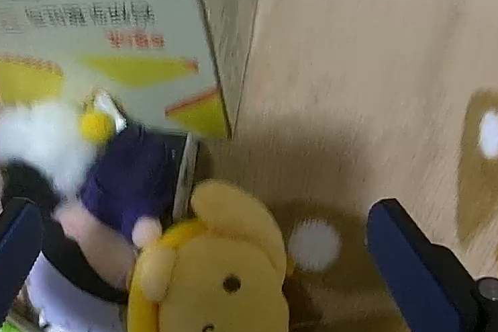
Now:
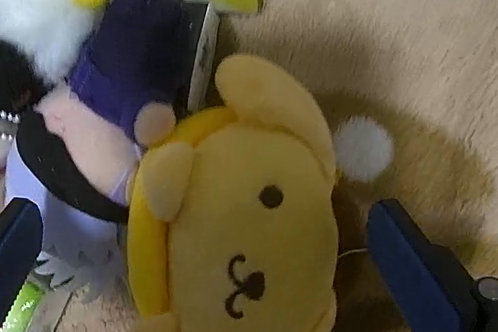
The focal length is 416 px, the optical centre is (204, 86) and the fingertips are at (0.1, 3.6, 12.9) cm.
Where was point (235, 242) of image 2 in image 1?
[206, 316]
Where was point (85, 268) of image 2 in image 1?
out of view
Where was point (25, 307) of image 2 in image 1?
out of view
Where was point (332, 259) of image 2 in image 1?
[284, 330]
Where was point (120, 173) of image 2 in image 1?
[122, 268]
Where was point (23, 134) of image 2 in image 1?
[45, 237]
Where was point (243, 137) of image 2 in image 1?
[212, 243]
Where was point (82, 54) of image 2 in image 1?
[90, 179]
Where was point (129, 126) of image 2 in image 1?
[128, 233]
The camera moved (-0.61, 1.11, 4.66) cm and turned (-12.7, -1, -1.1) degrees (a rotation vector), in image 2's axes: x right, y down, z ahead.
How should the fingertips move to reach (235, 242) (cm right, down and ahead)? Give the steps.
In image 1: (206, 316)
Lens distortion: too large to triangulate
Estimated depth: about 10.3 cm
Right of the camera: about 0.8 cm
Down from the camera: about 4.1 cm
From the fingertips = (right, down, depth) - fingertips = (0.8, 4.1, 10.3) - (0.1, 3.6, 12.9) = (0.7, 0.5, -2.6) cm
Between the fingers? maybe
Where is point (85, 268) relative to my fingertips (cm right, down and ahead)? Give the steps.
In image 1: out of view, so can't triangulate
Estimated depth: about 13.0 cm
Right of the camera: about -4.1 cm
Down from the camera: about 6.3 cm
From the fingertips = (right, down, depth) - fingertips = (-4.1, 6.3, 13.0) - (0.1, 3.6, 12.9) = (-4.2, 2.7, 0.1) cm
Between the fingers? no
